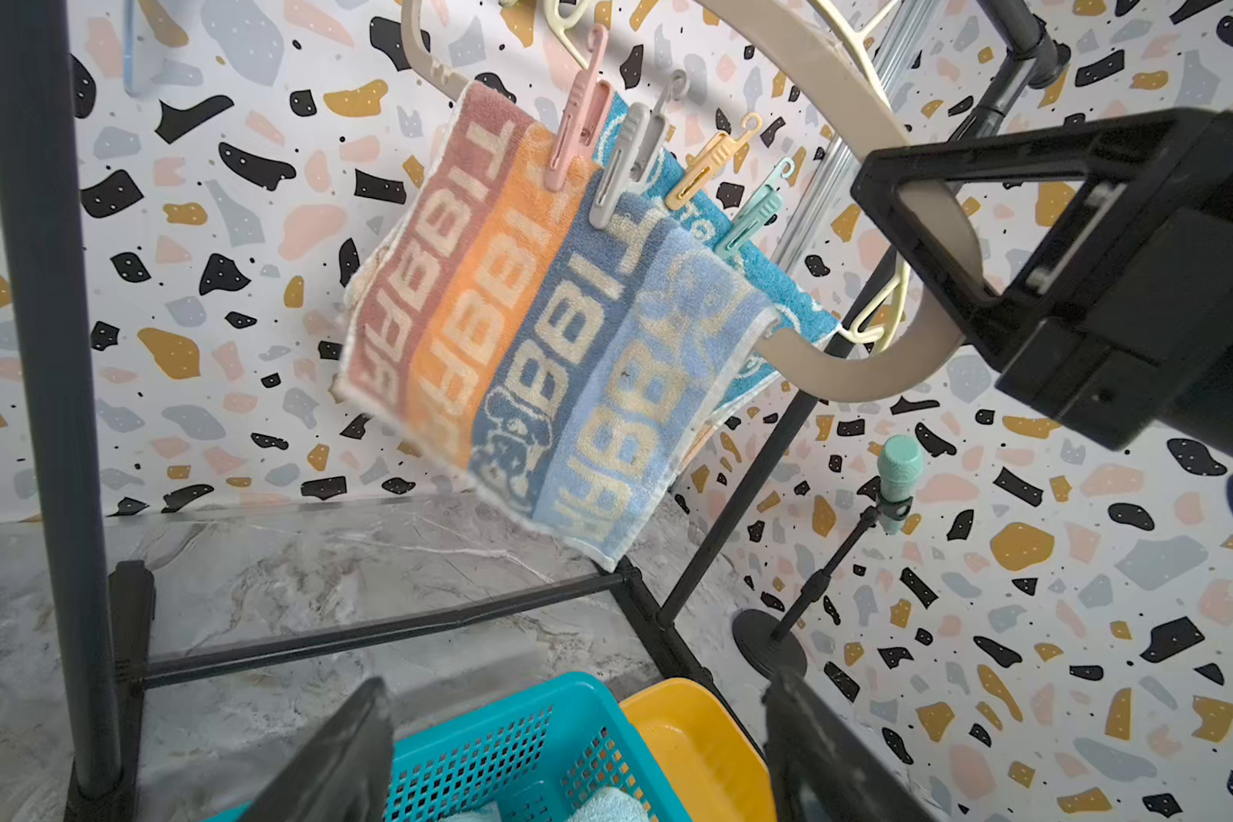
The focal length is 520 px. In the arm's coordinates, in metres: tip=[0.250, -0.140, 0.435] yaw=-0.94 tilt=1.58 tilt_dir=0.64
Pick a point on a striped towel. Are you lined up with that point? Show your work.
Striped towel: at (551, 344)
Going straight down, the gripper lands: below the image
Offset right in the image ≈ -0.010 m
Offset up in the image ≈ 0.214 m
Image right, in the arm's axes = (cos(yaw), sin(yaw)) = (cos(-0.94), sin(-0.94)) = (0.590, -0.808)
Image up, in the arm's axes = (-sin(yaw), cos(yaw)) = (0.808, 0.590)
Move = offset right * image right + offset up * image up = -0.010 * (0.590, -0.808) + 0.214 * (0.808, 0.590) = (0.167, 0.134) m
Goal = tip + move = (0.250, -0.140) + (0.167, 0.134) = (0.417, -0.006) m
Length of the move = sqrt(0.167^2 + 0.134^2) = 0.214 m
Lined up (within 0.02 m)? 0.214 >= 0.02, so no
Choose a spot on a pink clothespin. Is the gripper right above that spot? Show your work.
Pink clothespin: at (587, 108)
Going straight down, the gripper lands: below the image
Offset right in the image ≈ -0.030 m
Offset up in the image ≈ 0.231 m
Image right, in the arm's axes = (cos(yaw), sin(yaw)) = (cos(-0.94), sin(-0.94)) = (0.590, -0.808)
Image up, in the arm's axes = (-sin(yaw), cos(yaw)) = (0.808, 0.590)
Move = offset right * image right + offset up * image up = -0.030 * (0.590, -0.808) + 0.231 * (0.808, 0.590) = (0.169, 0.161) m
Goal = tip + move = (0.250, -0.140) + (0.169, 0.161) = (0.419, 0.021) m
Length of the move = sqrt(0.169^2 + 0.161^2) = 0.233 m
Lined up (within 0.02 m)? 0.233 >= 0.02, so no
